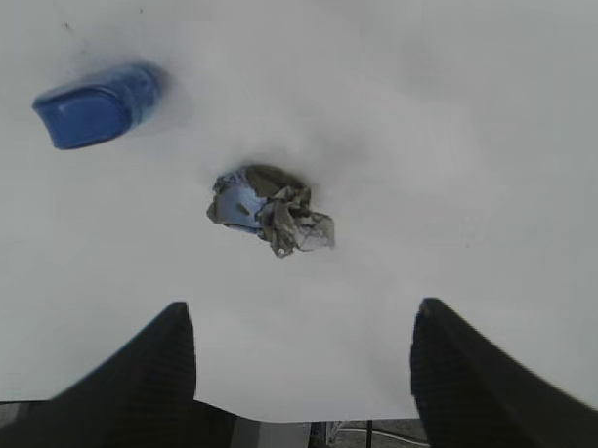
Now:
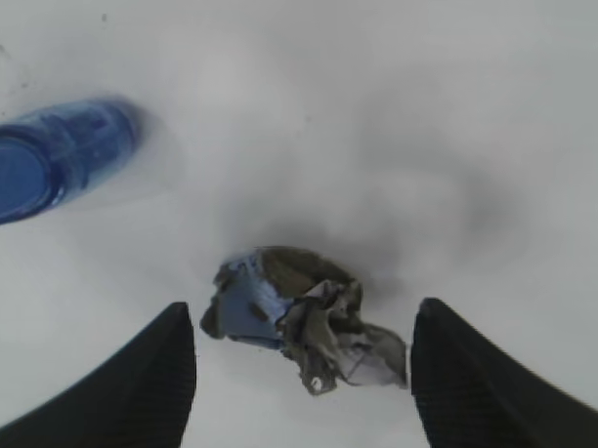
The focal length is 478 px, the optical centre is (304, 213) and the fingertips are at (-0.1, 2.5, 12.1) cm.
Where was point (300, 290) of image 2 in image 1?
[271, 193]
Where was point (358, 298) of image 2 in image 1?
[307, 197]
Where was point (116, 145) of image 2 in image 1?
[153, 97]
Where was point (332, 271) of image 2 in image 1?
[291, 181]
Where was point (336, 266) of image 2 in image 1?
[294, 178]
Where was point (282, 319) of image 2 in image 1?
[259, 212]
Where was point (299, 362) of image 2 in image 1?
[270, 239]
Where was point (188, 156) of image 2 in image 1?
[195, 104]
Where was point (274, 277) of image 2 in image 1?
[254, 183]
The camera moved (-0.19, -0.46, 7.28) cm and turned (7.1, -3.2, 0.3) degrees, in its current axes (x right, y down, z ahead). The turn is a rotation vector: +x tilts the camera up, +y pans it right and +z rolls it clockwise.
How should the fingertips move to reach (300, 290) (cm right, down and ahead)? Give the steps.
In image 1: (271, 193)
Lens distortion: small
Corrected for the turn = (271, 193) rotated by (-7.1, 3.2, -0.3) degrees = (298, 252)
Disparity in y = 252 − 290 = -38 px
Pixels from centre = 252 − 213 = 39 px
Depth = (focal length × move down − pixels from centre × move ahead) / disparity = (478 × (-0.46) − 39 × 7.28) / (-38) = (-219.88 − 283.92) / (-38) = -503.8 / (-38) = 13.3 cm
Right of the camera = (x − centre x) × depth / focal length = (300 − 304) × 13.3 / 478 = -0.1 cm
Down from the camera = (y − centre y) × depth / focal length = (290 − 213) × 13.3 / 478 = 2.1 cm
Offset = (right, down, depth) − fingertips = (-0.1, 2.1, 13.3) − (-0.1, 2.5, 12.1) = (0.0, -0.4, 1.2) cm
Between the fingers? maybe
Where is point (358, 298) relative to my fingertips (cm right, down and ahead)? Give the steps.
In image 1: (307, 197)
Lens distortion: small
Corrected for the turn = (307, 197) rotated by (-7.1, 3.2, -0.3) degrees = (334, 256)
Disparity in y = 256 − 298 = -42 px
Pixels from centre = 256 − 213 = 43 px
Depth = (focal length × move down − pixels from centre × move ahead) / disparity = (478 × (-0.46) − 43 × 7.28) / (-42) = (-219.88 − 313.04) / (-42) = -532.92 / (-42) = 12.7 cm
Right of the camera = (x − centre x) × depth / focal length = (358 − 304) × 12.7 / 478 = 1.4 cm
Down from the camera = (y − centre y) × depth / focal length = (298 − 213) × 12.7 / 478 = 2.3 cm
Offset = (right, down, depth) − fingertips = (1.4, 2.3, 12.7) − (-0.1, 2.5, 12.1) = (1.5, -0.2, 0.6) cm
Between the fingers? maybe
